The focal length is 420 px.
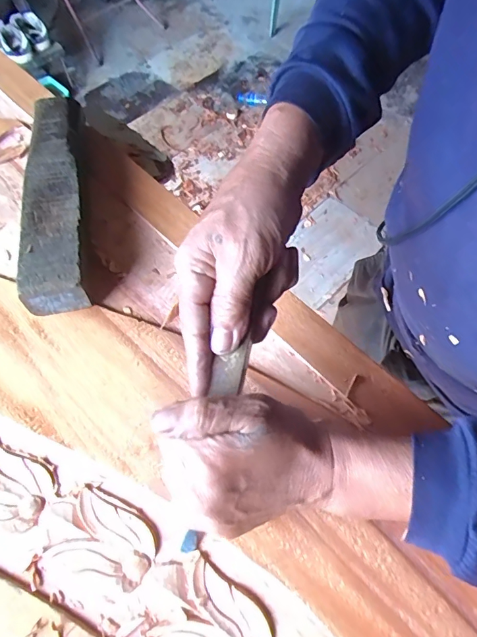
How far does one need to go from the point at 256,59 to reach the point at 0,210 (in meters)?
2.086

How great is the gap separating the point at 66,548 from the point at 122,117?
1.996 metres

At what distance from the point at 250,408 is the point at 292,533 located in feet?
0.376

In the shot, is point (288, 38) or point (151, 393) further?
point (288, 38)

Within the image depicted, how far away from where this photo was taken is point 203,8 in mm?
2360

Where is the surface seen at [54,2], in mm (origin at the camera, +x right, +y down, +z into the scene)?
(-869, -1491, 1994)

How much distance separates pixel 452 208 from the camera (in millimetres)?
285

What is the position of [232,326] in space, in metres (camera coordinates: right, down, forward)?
(-0.004, 0.005, 0.276)

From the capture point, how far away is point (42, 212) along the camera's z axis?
400 mm

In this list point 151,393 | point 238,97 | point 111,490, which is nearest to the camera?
point 111,490

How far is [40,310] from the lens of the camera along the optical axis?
384 mm

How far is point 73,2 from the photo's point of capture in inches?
80.30

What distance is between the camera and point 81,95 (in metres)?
1.924

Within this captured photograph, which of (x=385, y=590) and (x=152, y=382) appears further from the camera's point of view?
(x=152, y=382)

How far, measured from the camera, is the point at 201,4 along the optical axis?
2374mm

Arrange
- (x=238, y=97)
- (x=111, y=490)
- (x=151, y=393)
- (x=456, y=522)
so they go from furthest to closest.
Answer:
1. (x=238, y=97)
2. (x=151, y=393)
3. (x=111, y=490)
4. (x=456, y=522)

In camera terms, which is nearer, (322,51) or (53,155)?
(322,51)

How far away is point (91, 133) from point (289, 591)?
0.516 metres

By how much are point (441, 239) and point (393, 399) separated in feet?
0.449

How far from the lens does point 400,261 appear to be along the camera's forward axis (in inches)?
14.61

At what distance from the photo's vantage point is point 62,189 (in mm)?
413

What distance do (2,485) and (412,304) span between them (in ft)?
1.172

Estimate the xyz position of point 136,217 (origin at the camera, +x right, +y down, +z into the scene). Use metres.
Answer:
(-0.109, -0.108, 0.453)
